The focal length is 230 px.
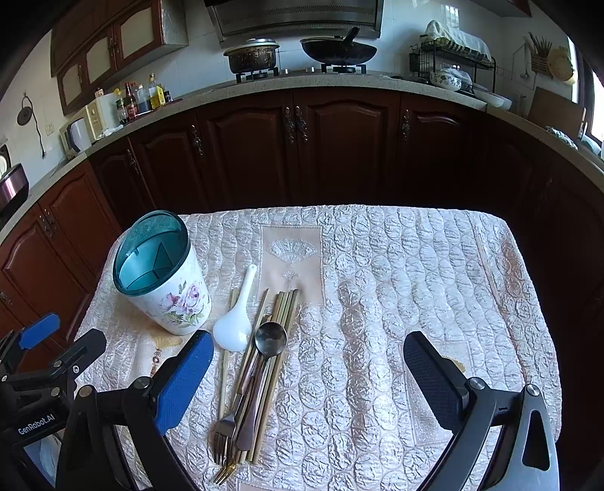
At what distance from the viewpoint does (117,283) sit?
0.725ft

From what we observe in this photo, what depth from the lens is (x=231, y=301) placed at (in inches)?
13.22

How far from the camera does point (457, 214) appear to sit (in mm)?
356

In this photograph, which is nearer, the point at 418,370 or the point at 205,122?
the point at 418,370

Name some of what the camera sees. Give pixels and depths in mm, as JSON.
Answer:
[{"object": "white ceramic spoon", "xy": [234, 325], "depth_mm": 302}, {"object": "metal spoon", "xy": [270, 339], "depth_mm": 269}, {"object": "cream quilted cloth", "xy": [396, 283], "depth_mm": 328}]

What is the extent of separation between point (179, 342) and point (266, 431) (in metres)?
0.178

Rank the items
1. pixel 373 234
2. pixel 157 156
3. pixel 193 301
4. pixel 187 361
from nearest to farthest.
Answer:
pixel 187 361, pixel 193 301, pixel 373 234, pixel 157 156

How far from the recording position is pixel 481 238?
33.0cm

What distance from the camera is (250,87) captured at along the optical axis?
2.068 ft

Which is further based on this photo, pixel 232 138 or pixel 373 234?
pixel 232 138

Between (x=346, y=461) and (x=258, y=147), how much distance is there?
97.5 cm

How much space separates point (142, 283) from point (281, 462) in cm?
29.1

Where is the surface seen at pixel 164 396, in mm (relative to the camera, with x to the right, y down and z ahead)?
(-48, 44, 61)

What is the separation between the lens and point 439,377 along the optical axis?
70 millimetres

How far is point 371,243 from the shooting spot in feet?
1.177

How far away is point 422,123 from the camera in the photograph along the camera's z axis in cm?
68.7

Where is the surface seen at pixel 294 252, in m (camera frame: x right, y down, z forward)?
(-0.016, -0.026, 0.375)

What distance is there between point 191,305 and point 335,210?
0.871 ft
